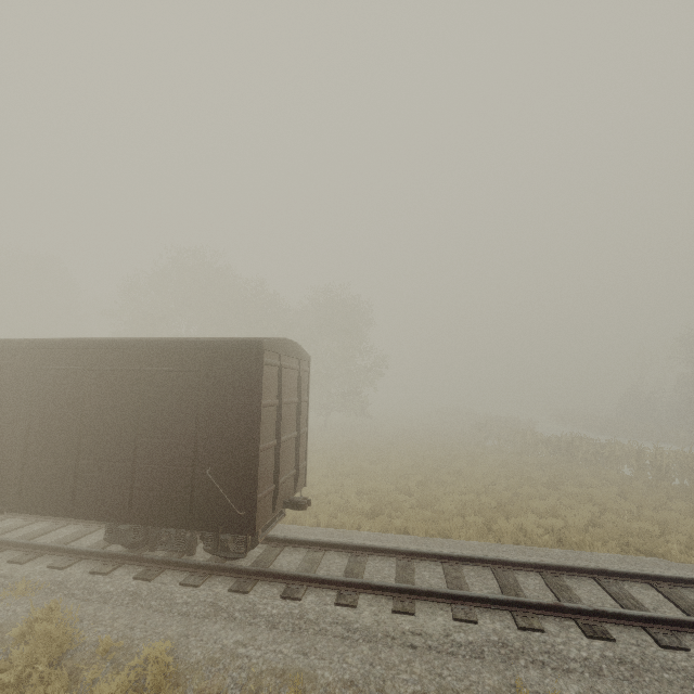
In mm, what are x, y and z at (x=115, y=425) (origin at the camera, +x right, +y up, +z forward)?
(-4798, -1629, 7191)

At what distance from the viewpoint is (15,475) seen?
7.45 m

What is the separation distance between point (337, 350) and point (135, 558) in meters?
24.3

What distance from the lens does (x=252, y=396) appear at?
6.77 metres

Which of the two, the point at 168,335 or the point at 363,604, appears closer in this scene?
the point at 363,604

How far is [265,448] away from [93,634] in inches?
152

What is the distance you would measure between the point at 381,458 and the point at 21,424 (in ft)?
57.3

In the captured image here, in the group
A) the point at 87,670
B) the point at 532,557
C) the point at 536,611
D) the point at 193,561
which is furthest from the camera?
the point at 532,557

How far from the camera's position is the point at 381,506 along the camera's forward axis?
40.8 ft

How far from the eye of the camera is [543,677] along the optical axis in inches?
197

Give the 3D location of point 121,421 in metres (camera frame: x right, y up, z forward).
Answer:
(-4.66, -1.54, 7.18)

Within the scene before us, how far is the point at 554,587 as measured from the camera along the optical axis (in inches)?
272

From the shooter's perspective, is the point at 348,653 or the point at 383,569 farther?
the point at 383,569

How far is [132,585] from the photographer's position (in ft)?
22.4

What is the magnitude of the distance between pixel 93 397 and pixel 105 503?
85.9 inches

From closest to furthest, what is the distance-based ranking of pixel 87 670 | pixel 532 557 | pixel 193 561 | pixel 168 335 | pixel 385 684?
pixel 385 684, pixel 87 670, pixel 193 561, pixel 532 557, pixel 168 335

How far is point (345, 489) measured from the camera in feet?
47.6

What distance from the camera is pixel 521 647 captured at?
541cm

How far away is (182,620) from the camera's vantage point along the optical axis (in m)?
6.02

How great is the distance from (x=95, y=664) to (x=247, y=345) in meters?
5.39

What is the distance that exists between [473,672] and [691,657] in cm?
335

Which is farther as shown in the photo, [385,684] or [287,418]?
[287,418]
